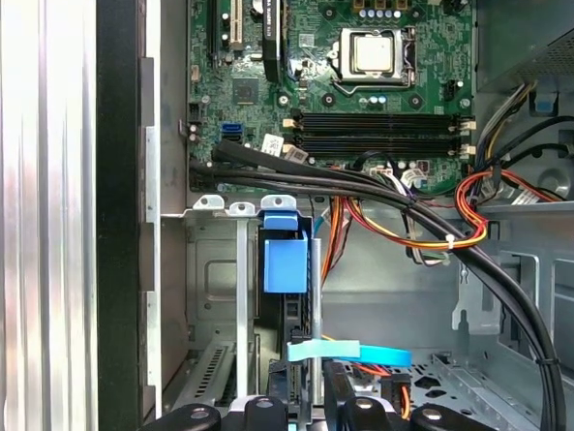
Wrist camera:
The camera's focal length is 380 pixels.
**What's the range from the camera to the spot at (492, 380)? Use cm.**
roughly 30.0 cm

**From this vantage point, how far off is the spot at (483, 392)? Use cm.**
roughly 28.3 cm

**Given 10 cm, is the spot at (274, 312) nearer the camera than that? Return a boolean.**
false

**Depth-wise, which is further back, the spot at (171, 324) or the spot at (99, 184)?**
the spot at (171, 324)

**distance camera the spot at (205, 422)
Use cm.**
roughly 9.5 cm

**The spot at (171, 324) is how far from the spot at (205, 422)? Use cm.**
roughly 19.5 cm

